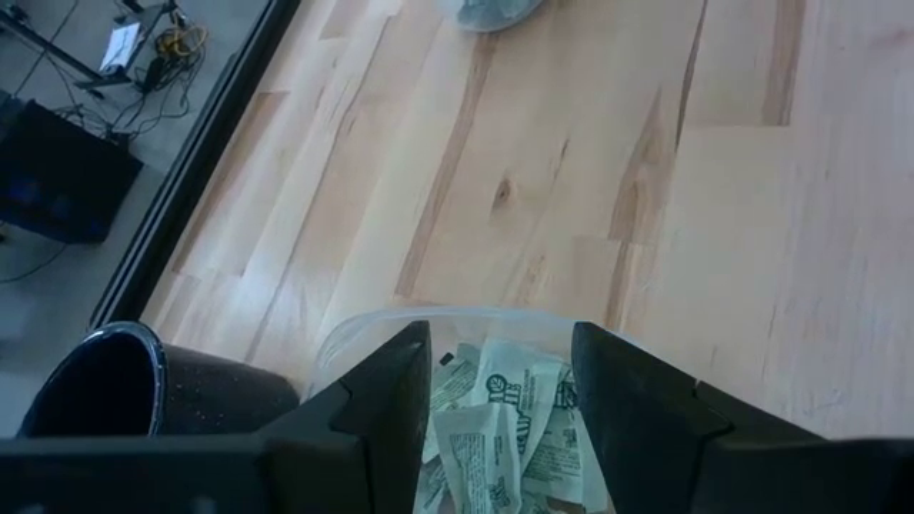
Looking down the gripper's axis, how far ahead of the tips is the black cup?
A: 14.7 centimetres
B: 9.8 centimetres
B

I need to line up with the black cup. How far sideways?
A: right 17.5 centimetres
B: left 17.5 centimetres
B

Vertical offset of the black cup w.r.t. gripper axis, tool frame.
A: up 8.2 centimetres
B: down 8.2 centimetres
B

